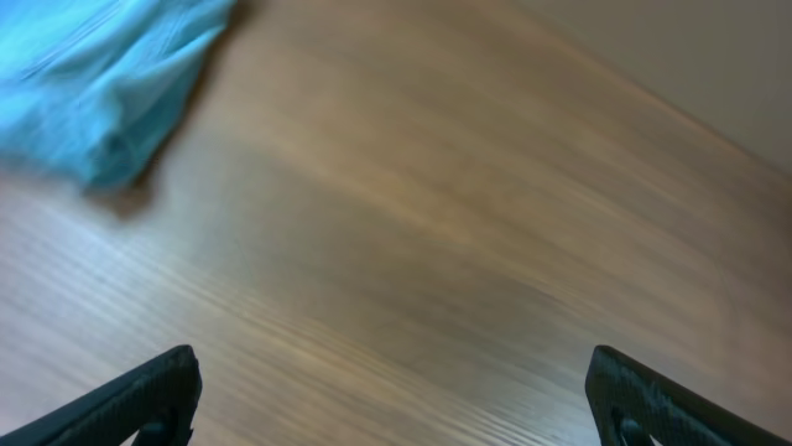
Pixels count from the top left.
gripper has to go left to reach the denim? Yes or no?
Yes.
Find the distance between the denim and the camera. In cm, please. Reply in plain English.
It's about 29.5 cm away.
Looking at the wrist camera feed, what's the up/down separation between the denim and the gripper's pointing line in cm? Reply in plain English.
Just 5.4 cm up.
